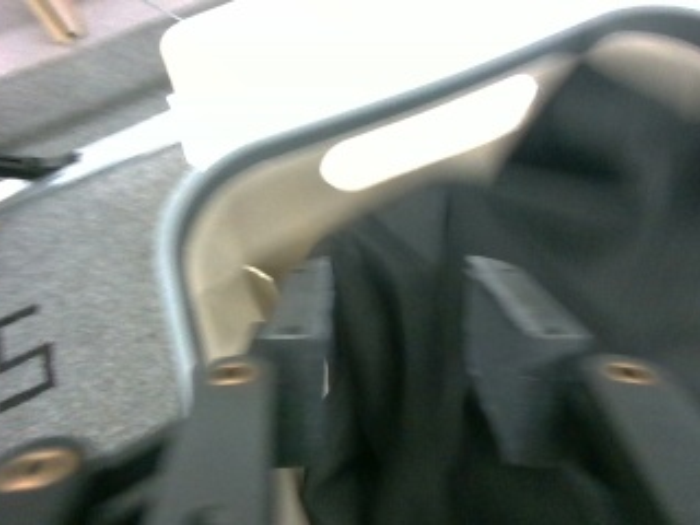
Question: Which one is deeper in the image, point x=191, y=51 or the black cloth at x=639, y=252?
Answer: Point x=191, y=51

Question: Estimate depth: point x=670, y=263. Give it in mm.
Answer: 170 mm

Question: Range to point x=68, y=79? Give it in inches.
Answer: 51.8 in

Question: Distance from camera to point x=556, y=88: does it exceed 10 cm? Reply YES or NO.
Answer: YES

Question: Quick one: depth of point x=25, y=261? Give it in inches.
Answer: 41.3 in

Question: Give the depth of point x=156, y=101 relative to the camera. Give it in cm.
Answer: 124.2 cm

